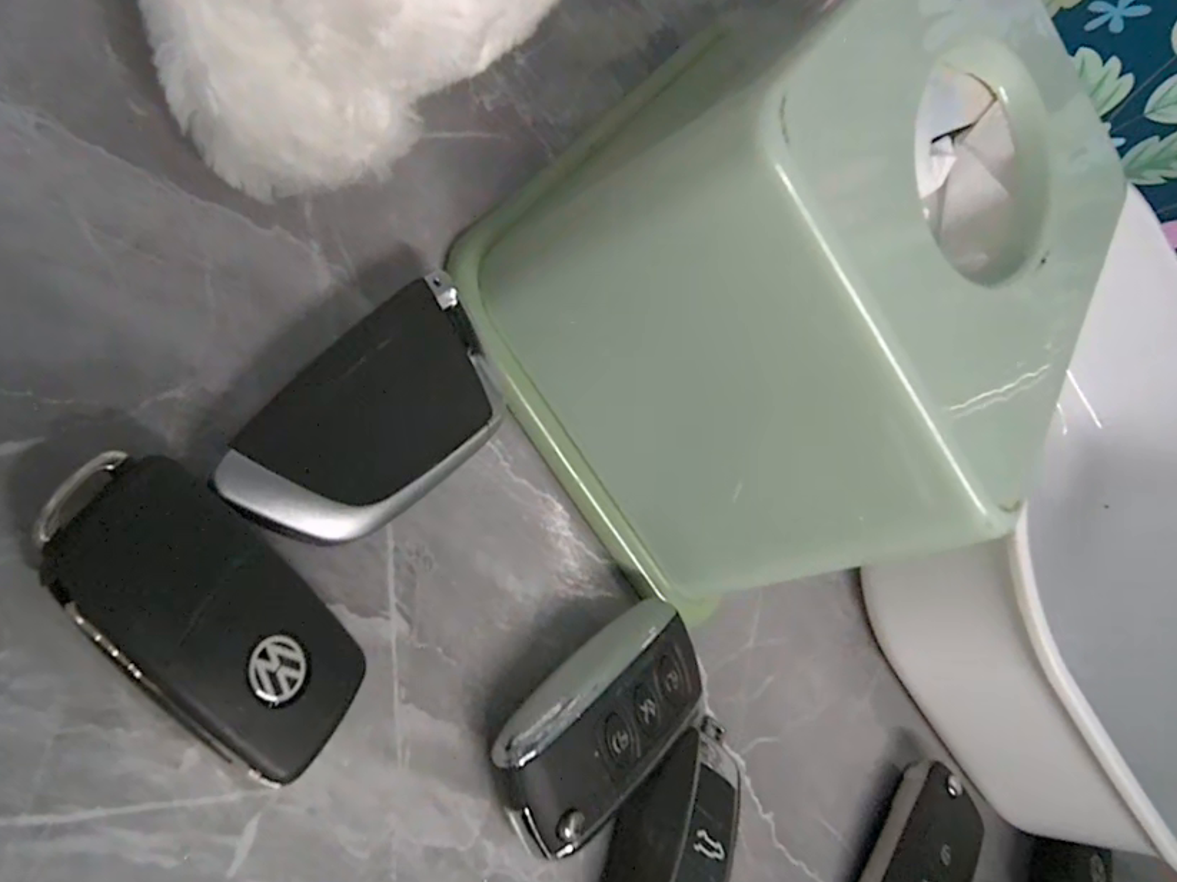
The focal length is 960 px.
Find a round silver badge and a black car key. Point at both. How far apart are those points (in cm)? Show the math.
Round silver badge: at (281, 659), depth ≈ 18.7 cm
Black car key: at (166, 576), depth ≈ 17.9 cm
Gap in the image plane ≈ 2.5 cm
Depth gap = 18.7 - 17.9 = 0.8 cm
Straight-line distance = √(gap in the image plane² + depth gap²) = √(2.5² + 0.8²) = 2.6 cm
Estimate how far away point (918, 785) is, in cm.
31.2
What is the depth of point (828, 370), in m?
0.20
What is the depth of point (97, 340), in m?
0.20
